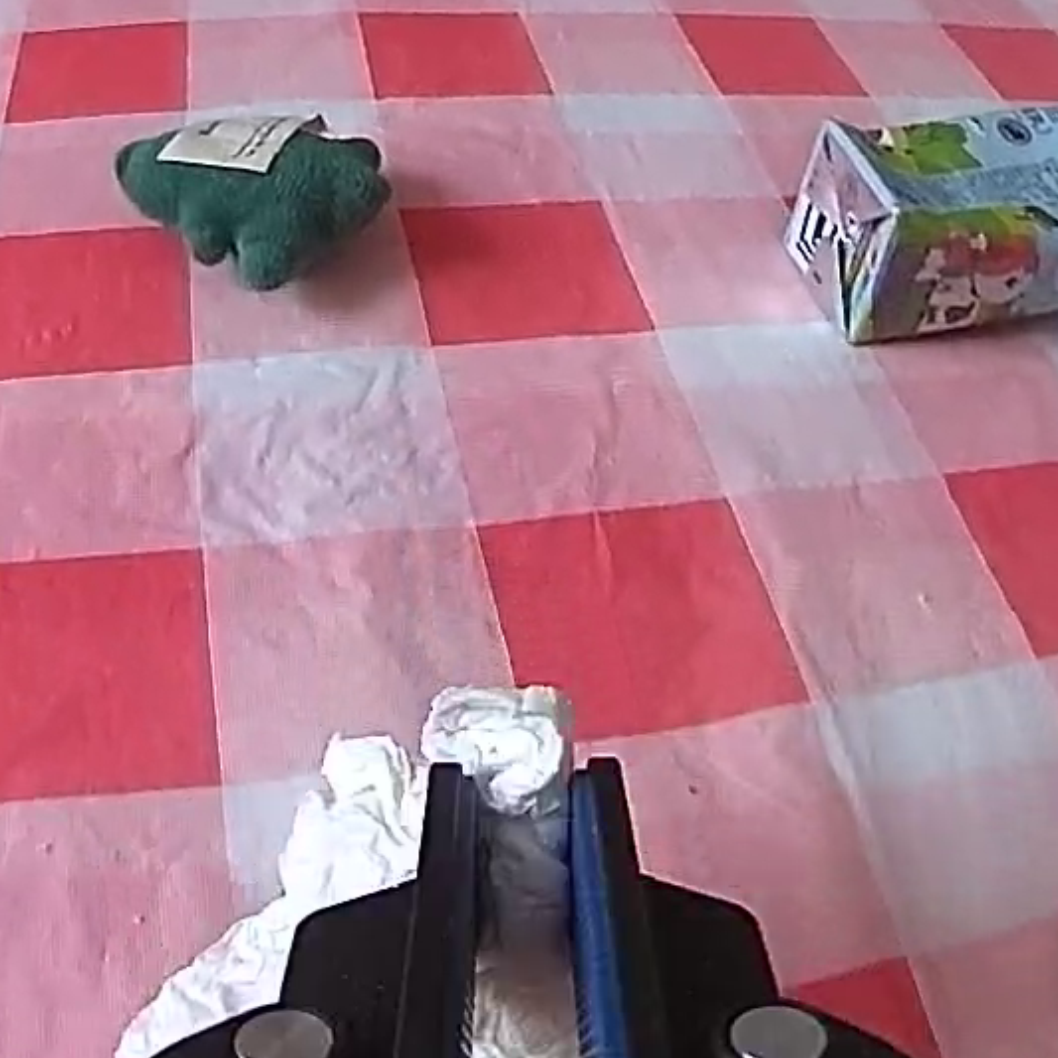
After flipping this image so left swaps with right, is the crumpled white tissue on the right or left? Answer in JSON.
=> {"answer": "right"}
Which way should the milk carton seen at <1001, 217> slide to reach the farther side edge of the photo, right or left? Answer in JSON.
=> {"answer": "left"}
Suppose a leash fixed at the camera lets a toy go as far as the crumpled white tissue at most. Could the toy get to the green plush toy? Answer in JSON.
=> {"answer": "no"}
